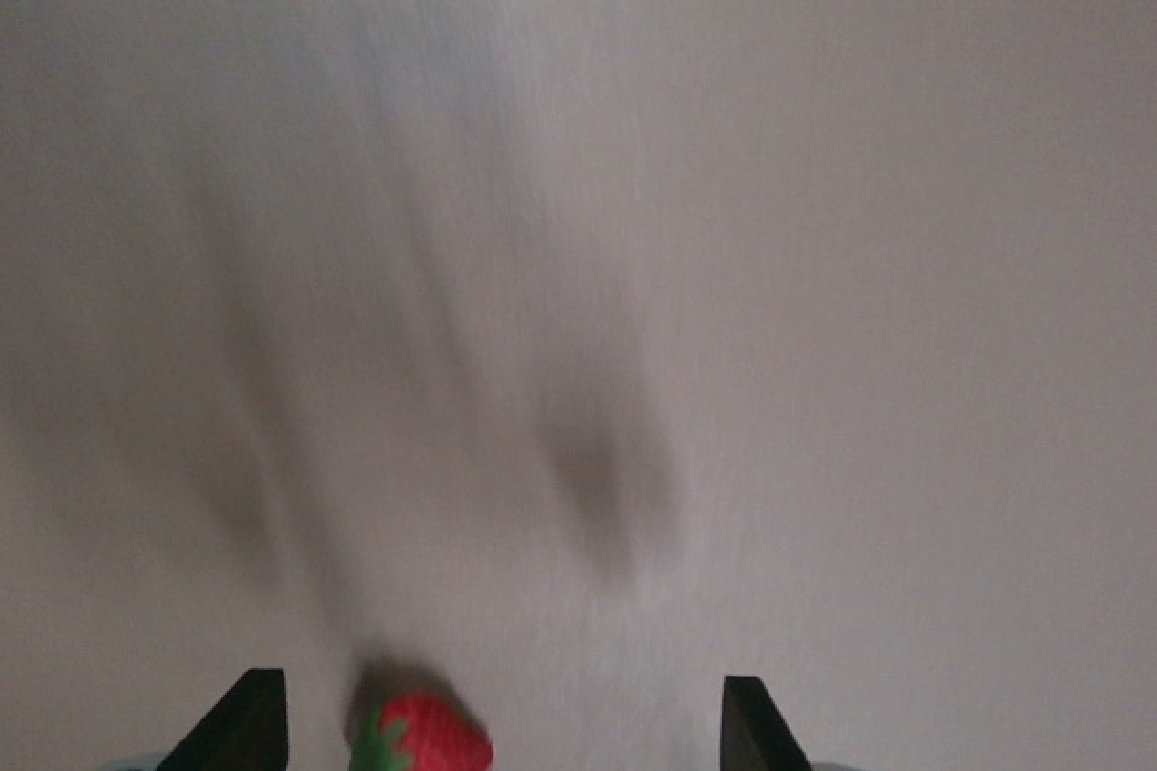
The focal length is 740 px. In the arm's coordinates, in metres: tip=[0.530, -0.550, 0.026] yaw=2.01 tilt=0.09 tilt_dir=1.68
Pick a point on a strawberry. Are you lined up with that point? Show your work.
Strawberry: at (420, 758)
Spot straight below the gripper: (502, 656)
Offset right in the image ≈ -0.021 m
Offset up in the image ≈ -0.016 m
Image right, in the arm's axes = (cos(yaw), sin(yaw)) = (cos(2.01), sin(2.01)) = (-0.425, 0.905)
Image up, in the arm's axes = (-sin(yaw), cos(yaw)) = (-0.905, -0.425)
Move = offset right × image right + offset up × image up = -0.021 × (-0.425, 0.905) + (-0.016) × (-0.905, -0.425) = (0.023, -0.012) m
Goal = tip + move = (0.530, -0.550) + (0.023, -0.012) = (0.553, -0.562) m
Distance to move = √(0.023² + (-0.012)²) = 0.026 m
Lined up (within 0.02 m)? 0.026 ≥ 0.02, so no
